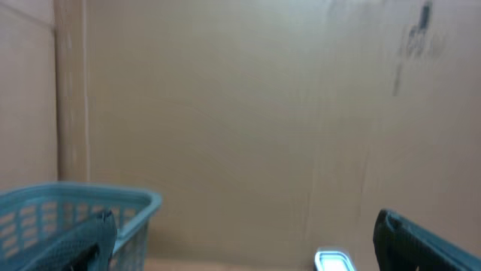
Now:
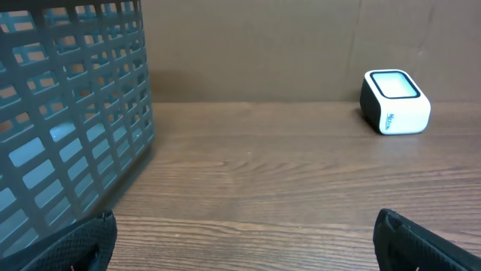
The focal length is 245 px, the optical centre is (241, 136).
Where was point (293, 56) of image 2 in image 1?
[260, 229]
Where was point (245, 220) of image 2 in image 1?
out of view
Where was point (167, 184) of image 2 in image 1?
out of view
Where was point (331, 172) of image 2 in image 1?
out of view
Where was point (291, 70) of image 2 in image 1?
[258, 239]
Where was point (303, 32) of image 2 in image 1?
[268, 213]
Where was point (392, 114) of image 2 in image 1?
out of view
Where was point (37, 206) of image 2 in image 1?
out of view
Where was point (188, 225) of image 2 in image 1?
out of view
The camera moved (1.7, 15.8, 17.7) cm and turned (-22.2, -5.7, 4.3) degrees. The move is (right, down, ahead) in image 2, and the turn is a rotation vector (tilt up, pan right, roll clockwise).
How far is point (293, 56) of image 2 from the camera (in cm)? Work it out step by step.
Same point in image 1: (260, 229)
Lens distortion: small
Without the rotation = (260, 229) rotated by (22.2, 5.7, -4.3) degrees = (286, 128)
Disparity in y = 128 - 56 = 72 px
Pixels from centre = 128 - 136 = -8 px
Depth = (focal length * move down - pixels from centre * move ahead) / disparity = (245 * 15.8 - (-8) * 17.7) / 72 = (3871 - (-141.6)) / 72 = 4012.6 / 72 = 55.7 cm
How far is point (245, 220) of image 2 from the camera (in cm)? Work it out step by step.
Same point in image 1: out of view, so can't triangulate
Depth by eye ≈ 30.1 cm
